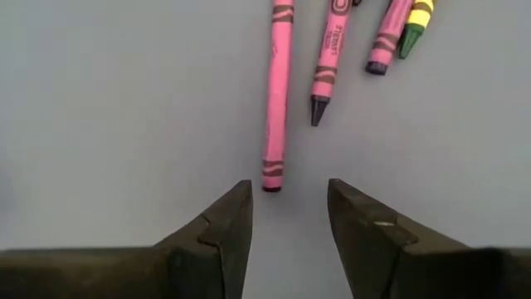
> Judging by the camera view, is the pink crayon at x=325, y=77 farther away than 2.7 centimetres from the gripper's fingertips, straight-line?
yes
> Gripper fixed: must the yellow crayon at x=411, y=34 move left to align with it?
yes
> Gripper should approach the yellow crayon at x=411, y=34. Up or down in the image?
up
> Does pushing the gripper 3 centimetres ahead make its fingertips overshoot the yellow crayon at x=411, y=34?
yes
